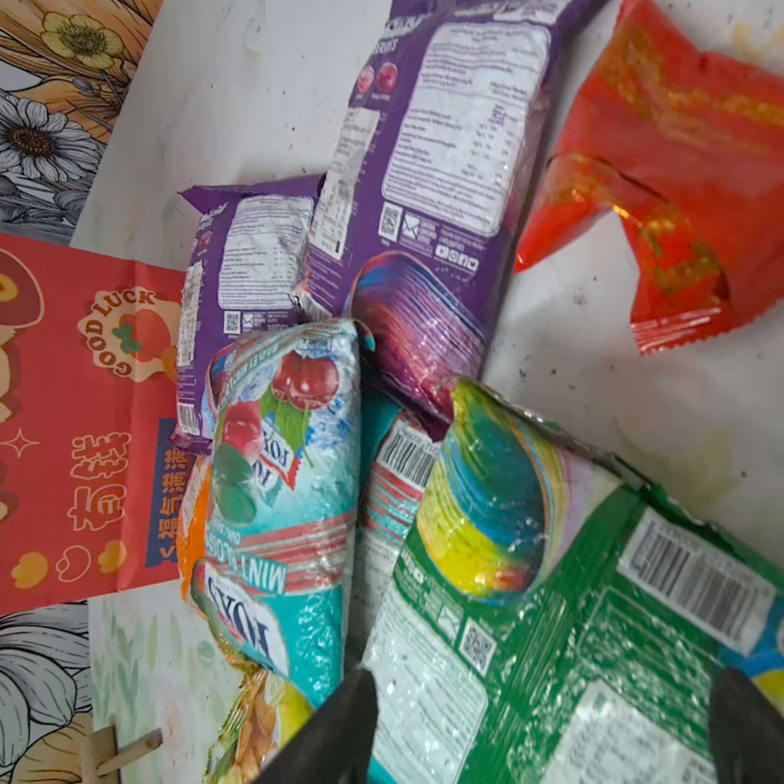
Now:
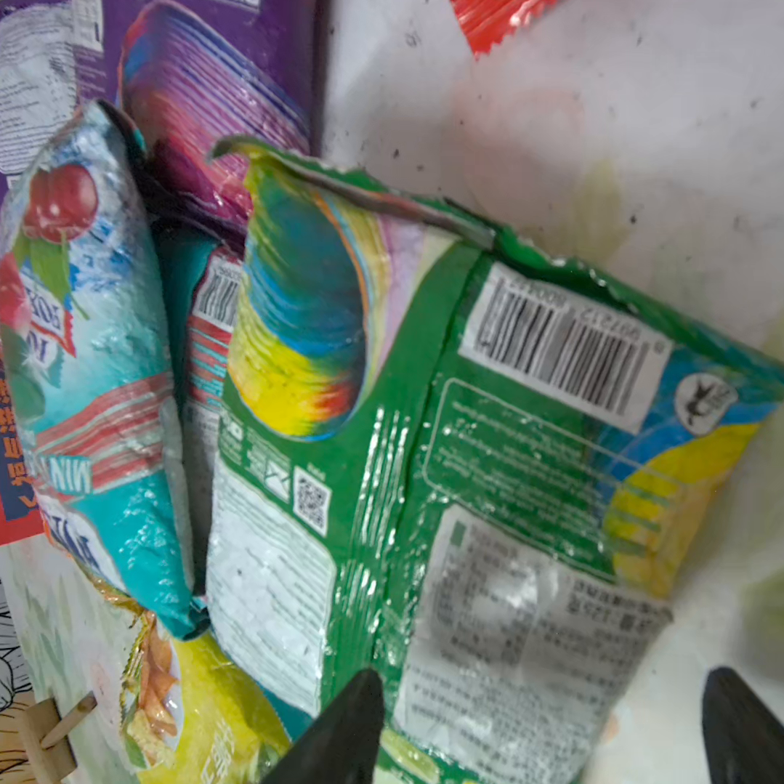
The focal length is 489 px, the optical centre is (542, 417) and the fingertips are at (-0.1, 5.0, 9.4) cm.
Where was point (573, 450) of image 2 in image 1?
[697, 659]
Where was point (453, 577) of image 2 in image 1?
[590, 734]
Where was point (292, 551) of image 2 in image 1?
[449, 679]
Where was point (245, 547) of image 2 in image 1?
[404, 664]
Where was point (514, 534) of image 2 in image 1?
[645, 712]
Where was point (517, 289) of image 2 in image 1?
[664, 532]
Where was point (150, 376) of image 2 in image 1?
[346, 512]
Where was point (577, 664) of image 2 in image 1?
out of view
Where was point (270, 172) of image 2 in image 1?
[479, 399]
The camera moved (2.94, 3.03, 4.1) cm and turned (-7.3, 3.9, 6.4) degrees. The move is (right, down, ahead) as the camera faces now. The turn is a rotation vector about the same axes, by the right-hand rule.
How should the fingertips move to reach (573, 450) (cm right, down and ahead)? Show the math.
Same point in image 1: (697, 659)
Lens distortion: small, but non-square pixels can throw off triangulation
Depth by eye ≈ 8.9 cm
Right of the camera = (x - centre x) × depth / focal length = (573 - 542) × 8.9 / 489 = 0.6 cm
Down from the camera = (y - centre y) × depth / focal length = (450 - 417) × 8.9 / 489 = 0.6 cm
From the fingertips = (right, down, depth) - fingertips = (0.6, 0.6, 8.9) - (-0.1, 5.0, 9.4) = (0.7, -4.4, -0.5) cm
Would the fingertips close on that exact spot? no
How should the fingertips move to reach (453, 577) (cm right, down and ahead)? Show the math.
Same point in image 1: (590, 734)
Lens distortion: small
Without the rotation = (590, 734) rotated by (7.3, -3.9, -6.4) degrees = (584, 646)
Disparity in x = 584 - 453 = 131 px
Pixels from centre = 584 - 542 = 42 px
Depth = (focal length × move right - pixels from centre × move ahead) / disparity = (489 × 2.94 - 42 × 4.1) / 131 = (1437.66 - 172.2) / 131 = 1265.46 / 131 = 9.7 cm
Right of the camera ≈ -1.8 cm
Down from the camera ≈ 3.0 cm
From the fingertips = (right, down, depth) - fingertips = (-1.8, 3.0, 9.7) - (-0.1, 5.0, 9.4) = (-1.7, -2.0, 0.3) cm
Would the fingertips close on that exact spot? maybe
